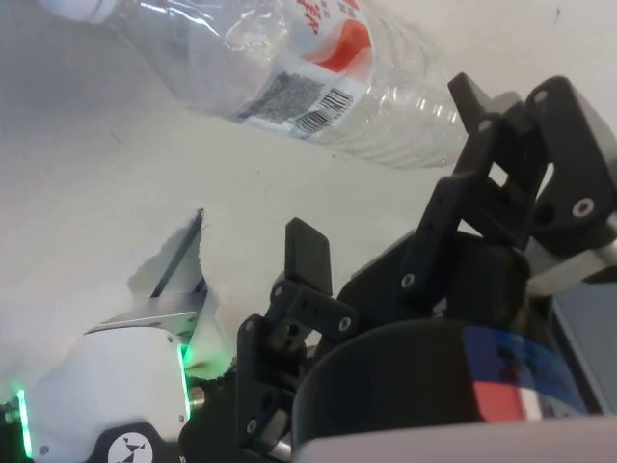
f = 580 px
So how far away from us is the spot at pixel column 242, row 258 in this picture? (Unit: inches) 20in
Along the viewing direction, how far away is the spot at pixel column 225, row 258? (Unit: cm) 50cm
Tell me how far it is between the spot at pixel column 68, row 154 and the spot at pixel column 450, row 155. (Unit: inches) 8in
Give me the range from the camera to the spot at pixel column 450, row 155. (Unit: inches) 13in
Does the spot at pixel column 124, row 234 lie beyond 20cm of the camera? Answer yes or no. yes
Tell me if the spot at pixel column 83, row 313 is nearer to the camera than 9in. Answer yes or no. no
